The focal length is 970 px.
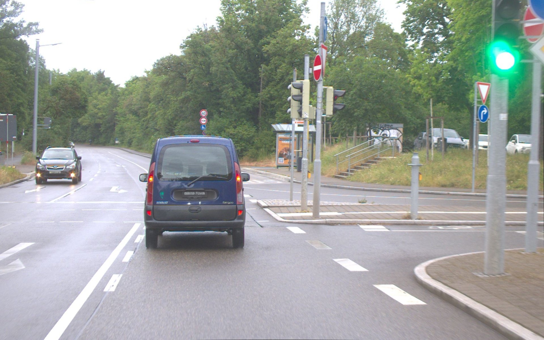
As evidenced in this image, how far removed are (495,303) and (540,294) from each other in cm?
70

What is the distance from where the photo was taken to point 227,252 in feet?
48.6

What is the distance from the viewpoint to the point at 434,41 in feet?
159

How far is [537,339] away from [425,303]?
99.4 inches

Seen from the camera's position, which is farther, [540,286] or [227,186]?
[227,186]

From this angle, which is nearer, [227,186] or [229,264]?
[229,264]

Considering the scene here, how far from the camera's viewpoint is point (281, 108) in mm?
77709

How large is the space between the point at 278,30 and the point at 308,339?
71768mm

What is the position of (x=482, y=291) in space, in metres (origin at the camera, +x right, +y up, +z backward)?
(2.19, -1.28, -9.98)

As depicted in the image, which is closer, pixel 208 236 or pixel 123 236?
pixel 208 236

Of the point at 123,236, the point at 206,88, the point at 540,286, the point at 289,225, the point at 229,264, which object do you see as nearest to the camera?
the point at 540,286

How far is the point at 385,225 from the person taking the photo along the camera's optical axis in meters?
20.1

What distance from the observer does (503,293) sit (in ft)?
32.2

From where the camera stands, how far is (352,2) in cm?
7843

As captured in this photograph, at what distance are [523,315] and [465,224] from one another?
1246 centimetres

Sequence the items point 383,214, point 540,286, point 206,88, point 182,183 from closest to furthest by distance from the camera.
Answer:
1. point 540,286
2. point 182,183
3. point 383,214
4. point 206,88

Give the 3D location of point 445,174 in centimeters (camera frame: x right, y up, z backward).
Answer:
(664, -31, -3677)

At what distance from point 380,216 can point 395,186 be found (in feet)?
44.6

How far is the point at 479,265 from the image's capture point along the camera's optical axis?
486 inches

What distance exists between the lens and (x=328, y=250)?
1541 cm

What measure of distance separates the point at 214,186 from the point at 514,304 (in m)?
6.47

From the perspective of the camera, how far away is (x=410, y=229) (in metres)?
19.4

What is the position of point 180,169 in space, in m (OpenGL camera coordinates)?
(-1.40, -0.05, -15.23)
